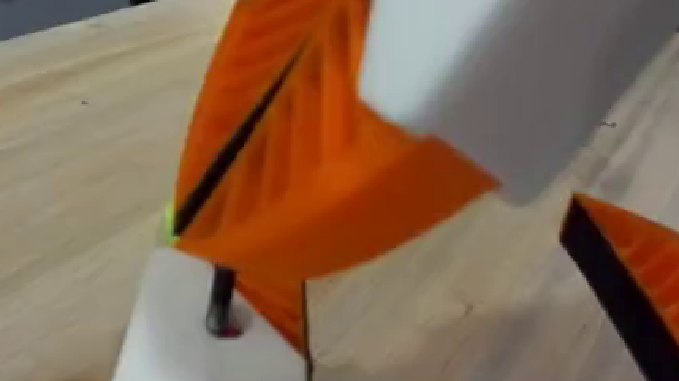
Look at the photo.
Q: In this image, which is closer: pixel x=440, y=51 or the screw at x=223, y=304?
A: Pixel x=440, y=51, by the look of it.
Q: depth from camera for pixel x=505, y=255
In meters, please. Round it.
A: Maybe 0.44 meters.
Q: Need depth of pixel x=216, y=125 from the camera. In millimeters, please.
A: Its depth is about 145 millimeters.
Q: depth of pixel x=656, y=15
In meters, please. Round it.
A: It's 0.09 meters away.
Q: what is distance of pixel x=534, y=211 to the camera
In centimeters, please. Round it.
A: The depth is 48 centimeters.
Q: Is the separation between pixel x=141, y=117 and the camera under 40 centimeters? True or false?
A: False
